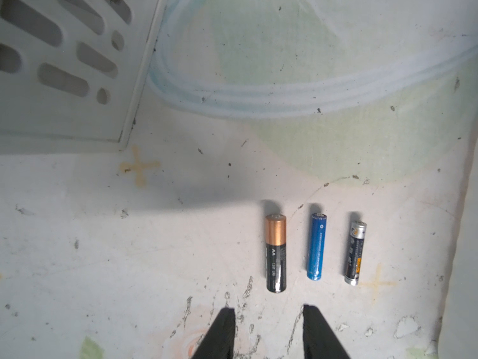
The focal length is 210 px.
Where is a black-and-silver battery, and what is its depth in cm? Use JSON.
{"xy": [355, 254], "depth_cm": 14.9}
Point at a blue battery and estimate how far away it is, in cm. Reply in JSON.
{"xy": [317, 247], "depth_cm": 14.6}
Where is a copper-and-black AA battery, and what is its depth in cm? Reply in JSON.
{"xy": [276, 254], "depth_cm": 14.0}
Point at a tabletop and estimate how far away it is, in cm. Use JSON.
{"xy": [102, 264], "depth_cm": 14.3}
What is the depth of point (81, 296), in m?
0.145
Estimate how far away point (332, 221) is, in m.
0.153
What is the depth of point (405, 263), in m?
0.164
